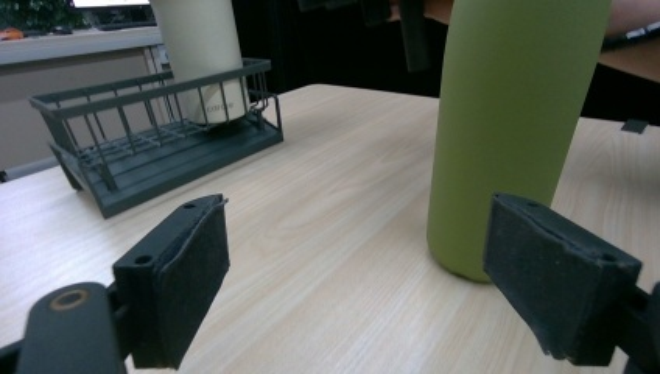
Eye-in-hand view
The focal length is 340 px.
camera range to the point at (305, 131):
0.489 m.
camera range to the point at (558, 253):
0.071 m.
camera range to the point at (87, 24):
1.561 m.
